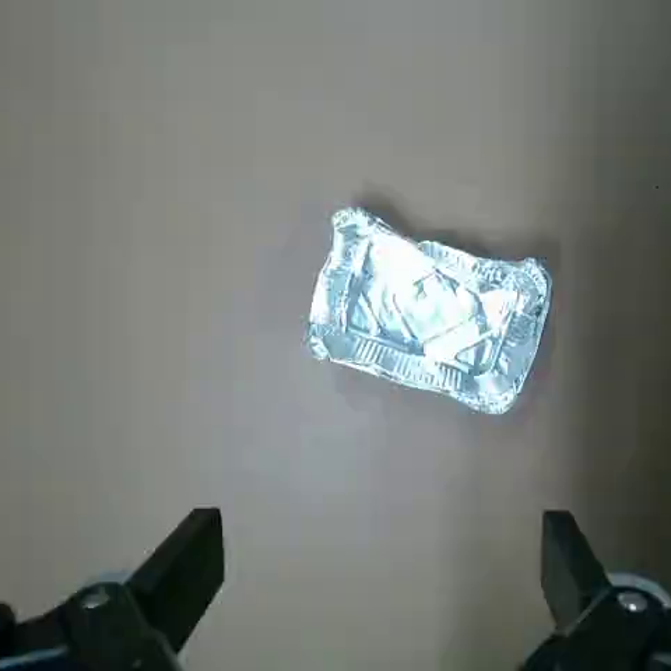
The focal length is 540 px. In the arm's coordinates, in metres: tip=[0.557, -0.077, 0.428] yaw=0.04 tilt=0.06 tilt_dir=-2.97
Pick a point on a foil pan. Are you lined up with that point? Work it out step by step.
Foil pan: pixel (429, 311)
Spot straight below the gripper: (435, 338)
Offset right in the picture ~ -0.006 m
Offset up in the picture ~ 0.028 m
Picture right, in the arm's axes = (cos(yaw), sin(yaw)) = (cos(0.04), sin(0.04)) = (0.999, 0.040)
Picture up, in the arm's axes = (-sin(yaw), cos(yaw)) = (-0.040, 0.999)
Move = offset right * picture right + offset up * picture up = -0.006 * (0.999, 0.040) + 0.028 * (-0.040, 0.999) = (-0.007, 0.028) m
New position = tip + move = (0.557, -0.077) + (-0.007, 0.028) = (0.550, -0.049) m
Distance to move = sqrt((-0.007)**2 + 0.028**2) = 0.029 m
Lined up (within 0.02 m)? 0.029 >= 0.02, so no
